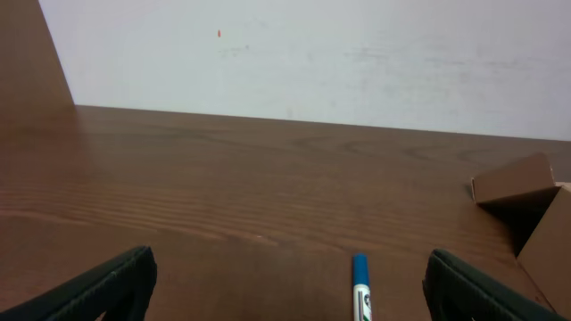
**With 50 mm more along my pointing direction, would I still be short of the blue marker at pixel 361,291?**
Yes

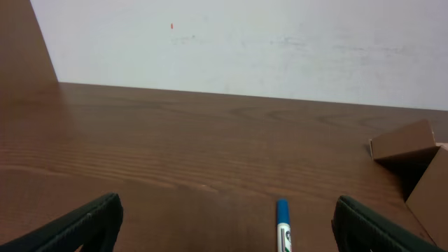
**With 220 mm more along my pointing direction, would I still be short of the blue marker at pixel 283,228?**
No

